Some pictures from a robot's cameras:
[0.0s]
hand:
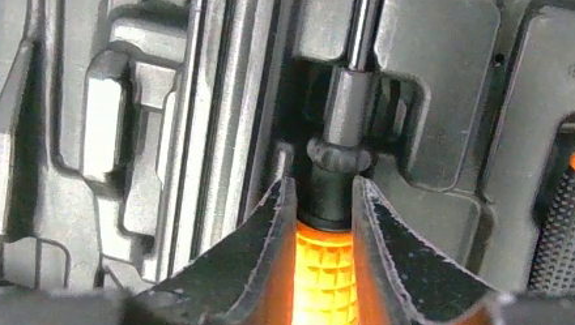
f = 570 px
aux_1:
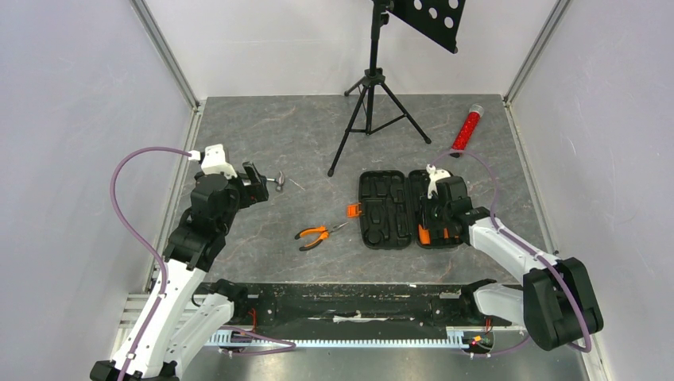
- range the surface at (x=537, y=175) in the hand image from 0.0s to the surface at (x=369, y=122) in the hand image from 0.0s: 1.8 inches
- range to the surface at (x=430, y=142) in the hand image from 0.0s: 5.6 inches
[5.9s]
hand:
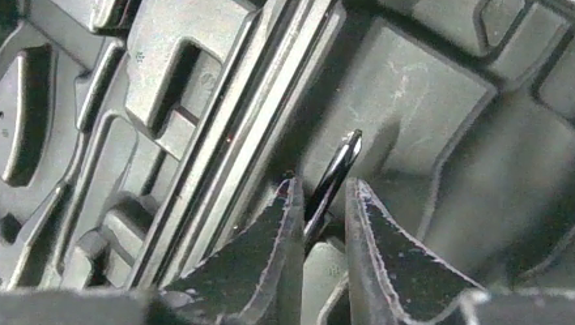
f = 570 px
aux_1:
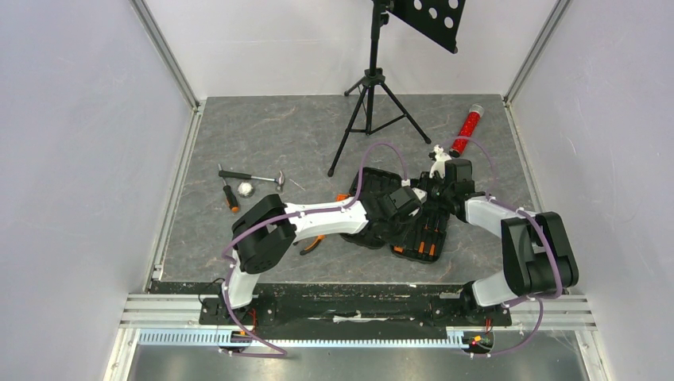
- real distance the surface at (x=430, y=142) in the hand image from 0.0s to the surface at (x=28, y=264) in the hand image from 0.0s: 5.8 inches
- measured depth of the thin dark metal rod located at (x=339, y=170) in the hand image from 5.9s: 6.1 inches
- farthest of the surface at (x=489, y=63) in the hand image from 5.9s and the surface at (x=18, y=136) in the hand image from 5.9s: the surface at (x=18, y=136) in the hand image from 5.9s
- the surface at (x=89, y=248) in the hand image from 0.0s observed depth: 7.7 inches
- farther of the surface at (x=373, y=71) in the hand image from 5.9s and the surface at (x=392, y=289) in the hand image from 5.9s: the surface at (x=373, y=71) in the hand image from 5.9s
